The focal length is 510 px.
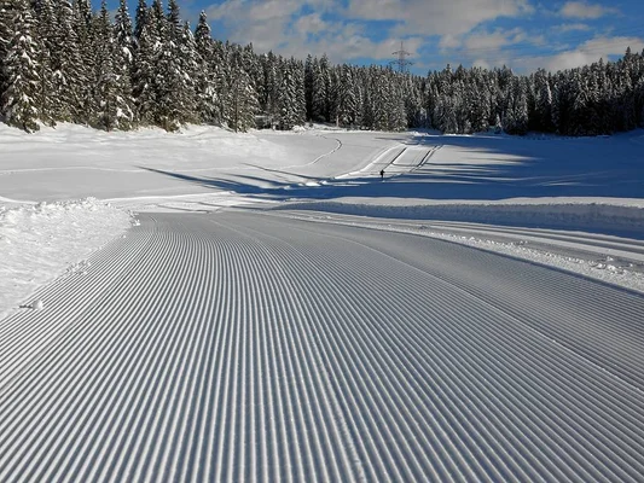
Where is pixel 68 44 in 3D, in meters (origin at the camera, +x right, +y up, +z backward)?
(-24.97, 19.43, -50.28)

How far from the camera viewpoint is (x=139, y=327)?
584 centimetres

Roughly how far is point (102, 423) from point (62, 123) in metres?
54.8

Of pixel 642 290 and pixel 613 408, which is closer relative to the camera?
pixel 613 408

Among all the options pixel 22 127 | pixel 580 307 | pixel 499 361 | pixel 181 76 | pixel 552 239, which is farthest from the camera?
pixel 181 76

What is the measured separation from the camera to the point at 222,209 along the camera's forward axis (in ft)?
102

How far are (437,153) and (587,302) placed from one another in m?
60.1

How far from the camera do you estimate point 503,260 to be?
1039 centimetres

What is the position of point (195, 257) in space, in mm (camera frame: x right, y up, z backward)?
(-2578, -332, -10378)

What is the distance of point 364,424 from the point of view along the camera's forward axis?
3.68 m

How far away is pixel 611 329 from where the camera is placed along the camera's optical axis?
596 centimetres

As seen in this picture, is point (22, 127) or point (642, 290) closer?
point (642, 290)

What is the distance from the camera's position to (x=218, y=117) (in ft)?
245

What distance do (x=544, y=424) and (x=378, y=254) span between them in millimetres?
7650

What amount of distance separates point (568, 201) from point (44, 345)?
18.8 meters

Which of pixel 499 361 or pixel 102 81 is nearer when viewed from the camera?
pixel 499 361

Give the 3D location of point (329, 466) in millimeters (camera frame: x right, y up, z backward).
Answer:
(45, -1403, -3180)

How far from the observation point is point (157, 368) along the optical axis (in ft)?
15.3

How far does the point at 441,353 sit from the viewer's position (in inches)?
200

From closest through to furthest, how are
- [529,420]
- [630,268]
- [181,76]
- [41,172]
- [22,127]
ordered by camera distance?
[529,420], [630,268], [41,172], [22,127], [181,76]

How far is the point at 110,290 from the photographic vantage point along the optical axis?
744 cm

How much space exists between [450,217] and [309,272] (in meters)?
13.7

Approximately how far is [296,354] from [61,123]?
178 ft
